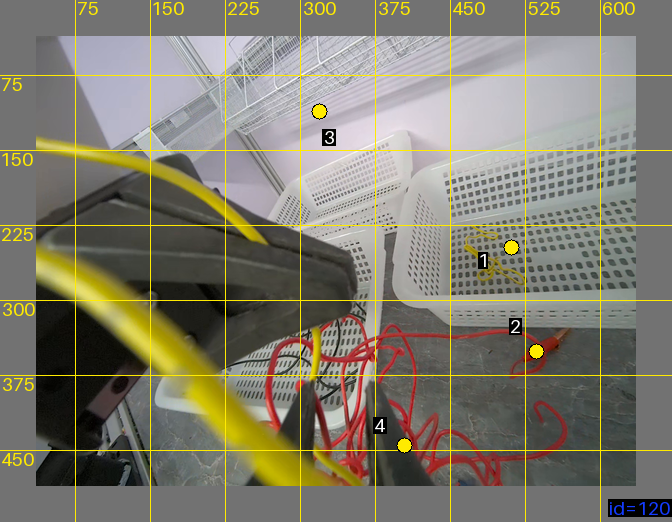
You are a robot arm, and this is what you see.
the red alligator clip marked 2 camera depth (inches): 10.9
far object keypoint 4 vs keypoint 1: keypoint 1
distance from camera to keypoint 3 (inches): 25.8
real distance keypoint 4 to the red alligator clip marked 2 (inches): 11.6
